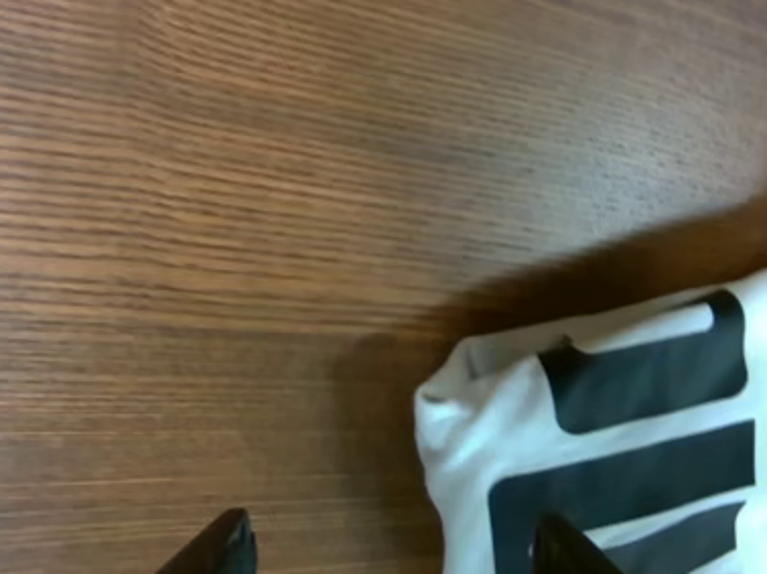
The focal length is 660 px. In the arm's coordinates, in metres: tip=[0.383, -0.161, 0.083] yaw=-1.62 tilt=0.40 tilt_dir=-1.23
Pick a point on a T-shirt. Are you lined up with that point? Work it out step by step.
T-shirt: pixel (751, 422)
Where the gripper would land: (267, 332)
Offset right in the image ≈ 0.135 m
Offset up in the image ≈ -0.029 m
Image right, in the arm's axes = (cos(yaw), sin(yaw)) = (cos(-1.62), sin(-1.62)) = (-0.049, -0.999)
Image up, in the arm's axes = (-sin(yaw), cos(yaw)) = (0.999, -0.049)
Move = offset right * image right + offset up * image up = 0.135 * (-0.049, -0.999) + (-0.029) * (0.999, -0.049) = (-0.036, -0.133) m
Target = tip + move = (0.383, -0.161) + (-0.036, -0.133) = (0.347, -0.294) m
Length of the move = sqrt((-0.036)^2 + (-0.133)^2) = 0.138 m
Lined up (within 0.02 m)? 0.138 >= 0.02, so no
